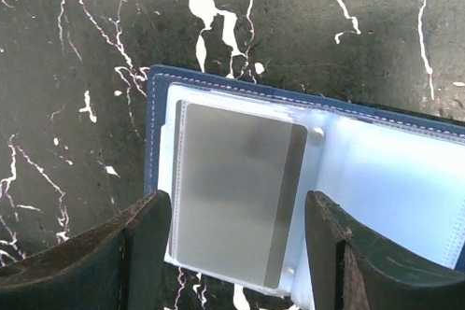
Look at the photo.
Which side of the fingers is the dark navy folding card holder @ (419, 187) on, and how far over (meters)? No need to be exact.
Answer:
0.07 to the right
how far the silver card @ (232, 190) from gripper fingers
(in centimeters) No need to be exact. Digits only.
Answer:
4
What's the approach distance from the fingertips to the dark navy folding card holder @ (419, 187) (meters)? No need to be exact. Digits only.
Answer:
0.01
